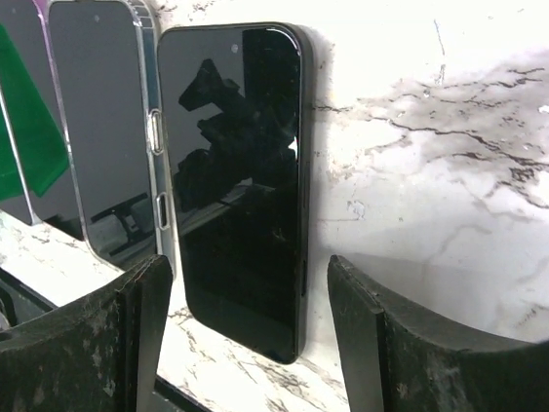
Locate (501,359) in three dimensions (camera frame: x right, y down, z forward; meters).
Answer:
(0.025, 0.017, 0.043)

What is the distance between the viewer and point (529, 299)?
11.9 centimetres

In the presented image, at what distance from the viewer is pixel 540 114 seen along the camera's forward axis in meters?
0.10

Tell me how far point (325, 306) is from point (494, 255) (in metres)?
0.07

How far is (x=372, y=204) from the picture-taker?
0.14 m

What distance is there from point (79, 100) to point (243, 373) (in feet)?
0.56

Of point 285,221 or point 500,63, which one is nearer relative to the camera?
point 500,63

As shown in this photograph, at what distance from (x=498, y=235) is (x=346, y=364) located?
0.202ft

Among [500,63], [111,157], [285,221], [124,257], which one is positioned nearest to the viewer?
[500,63]

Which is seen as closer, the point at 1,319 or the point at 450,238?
the point at 450,238

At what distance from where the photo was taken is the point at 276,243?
156 millimetres

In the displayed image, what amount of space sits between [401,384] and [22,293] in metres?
0.41

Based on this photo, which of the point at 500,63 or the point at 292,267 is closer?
the point at 500,63

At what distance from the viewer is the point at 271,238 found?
15.7cm

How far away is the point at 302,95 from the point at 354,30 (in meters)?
0.03

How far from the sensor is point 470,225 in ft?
0.40

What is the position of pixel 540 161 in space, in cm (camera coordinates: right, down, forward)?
(7.3, -1.2, 10.7)

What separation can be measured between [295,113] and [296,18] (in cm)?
3.3

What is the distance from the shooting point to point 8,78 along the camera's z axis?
232mm

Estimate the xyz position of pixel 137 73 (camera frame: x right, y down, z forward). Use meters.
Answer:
(-0.059, -0.058, 0.165)

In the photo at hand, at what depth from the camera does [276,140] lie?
13.9cm

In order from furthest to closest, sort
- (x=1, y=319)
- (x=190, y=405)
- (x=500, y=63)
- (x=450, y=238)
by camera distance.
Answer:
(x=1, y=319)
(x=190, y=405)
(x=450, y=238)
(x=500, y=63)

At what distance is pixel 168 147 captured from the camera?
0.569ft
